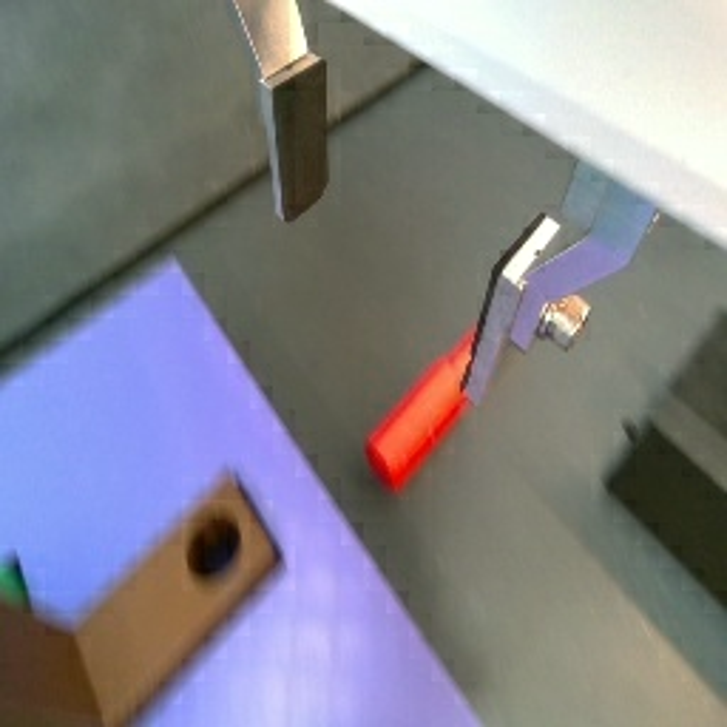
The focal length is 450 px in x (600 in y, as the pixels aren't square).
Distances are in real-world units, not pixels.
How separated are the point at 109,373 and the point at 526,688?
208 millimetres

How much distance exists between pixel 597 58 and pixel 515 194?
27.8 cm

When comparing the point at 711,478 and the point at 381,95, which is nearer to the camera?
the point at 711,478

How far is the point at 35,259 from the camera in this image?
27.1cm

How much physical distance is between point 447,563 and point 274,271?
17.5 cm

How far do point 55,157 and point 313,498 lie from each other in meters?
0.239

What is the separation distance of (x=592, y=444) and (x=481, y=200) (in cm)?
15.1

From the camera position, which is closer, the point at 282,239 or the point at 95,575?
the point at 95,575

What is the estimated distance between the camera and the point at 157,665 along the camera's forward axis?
136mm

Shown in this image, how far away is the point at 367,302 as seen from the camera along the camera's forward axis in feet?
0.919

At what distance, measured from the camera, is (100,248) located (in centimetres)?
28.8

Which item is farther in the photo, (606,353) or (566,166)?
(566,166)

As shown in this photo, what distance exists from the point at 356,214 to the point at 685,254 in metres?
0.220

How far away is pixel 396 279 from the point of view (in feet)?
0.944

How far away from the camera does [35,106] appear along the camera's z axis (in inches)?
10.41

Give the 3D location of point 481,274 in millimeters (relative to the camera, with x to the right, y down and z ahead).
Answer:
(82, -45, 288)

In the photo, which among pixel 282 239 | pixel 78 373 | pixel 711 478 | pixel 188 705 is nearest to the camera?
pixel 188 705

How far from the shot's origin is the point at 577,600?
0.200 metres

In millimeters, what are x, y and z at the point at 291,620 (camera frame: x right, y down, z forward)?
(-22, 64, 150)

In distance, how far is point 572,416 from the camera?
241mm

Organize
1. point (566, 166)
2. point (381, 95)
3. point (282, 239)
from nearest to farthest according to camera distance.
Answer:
1. point (282, 239)
2. point (566, 166)
3. point (381, 95)

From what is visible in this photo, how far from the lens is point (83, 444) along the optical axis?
0.181 metres

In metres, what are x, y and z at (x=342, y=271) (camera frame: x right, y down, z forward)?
(-0.008, -0.047, 0.293)
